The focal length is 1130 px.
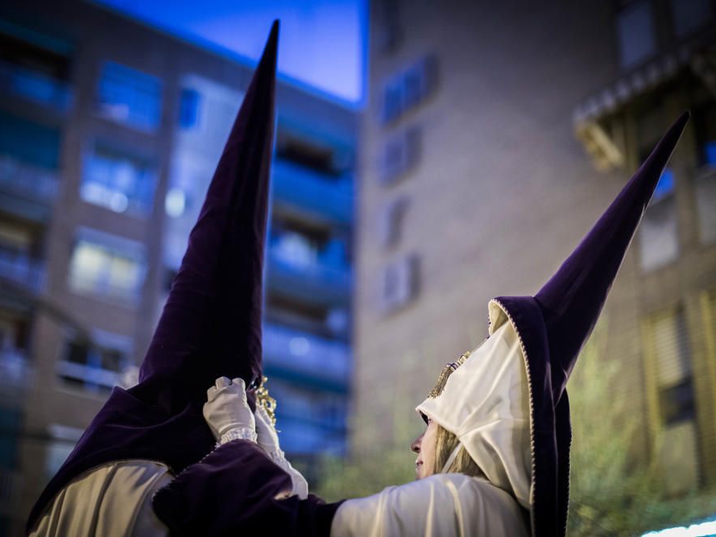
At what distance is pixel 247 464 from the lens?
10.6 feet

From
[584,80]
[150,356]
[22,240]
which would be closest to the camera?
[150,356]

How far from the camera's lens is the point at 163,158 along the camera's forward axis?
91.0 ft

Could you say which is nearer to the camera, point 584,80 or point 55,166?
point 584,80

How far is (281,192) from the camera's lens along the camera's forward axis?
30706 mm

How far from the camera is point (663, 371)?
1408 centimetres

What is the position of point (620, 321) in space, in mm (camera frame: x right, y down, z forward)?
(3460, 701, 15008)

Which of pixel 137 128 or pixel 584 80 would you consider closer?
pixel 584 80

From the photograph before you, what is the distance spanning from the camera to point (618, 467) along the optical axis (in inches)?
503

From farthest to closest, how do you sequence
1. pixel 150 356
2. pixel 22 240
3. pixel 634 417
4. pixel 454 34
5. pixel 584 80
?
pixel 22 240 → pixel 454 34 → pixel 584 80 → pixel 634 417 → pixel 150 356

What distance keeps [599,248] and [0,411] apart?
70.9 ft

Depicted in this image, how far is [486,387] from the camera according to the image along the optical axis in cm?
338

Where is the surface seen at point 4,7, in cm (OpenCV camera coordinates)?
(-833, -615, 2661)

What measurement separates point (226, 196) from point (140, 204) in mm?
23829

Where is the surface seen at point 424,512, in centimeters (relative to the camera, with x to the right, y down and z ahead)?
(18, 66, 309)

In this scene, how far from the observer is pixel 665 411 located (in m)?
13.8

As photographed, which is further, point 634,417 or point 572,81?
point 572,81

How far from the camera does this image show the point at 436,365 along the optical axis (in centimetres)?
1860

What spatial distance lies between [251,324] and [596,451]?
32.3 feet

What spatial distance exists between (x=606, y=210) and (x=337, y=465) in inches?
524

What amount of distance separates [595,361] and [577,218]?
3.05 m

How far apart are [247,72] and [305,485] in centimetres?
2867

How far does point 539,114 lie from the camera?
18.4 meters
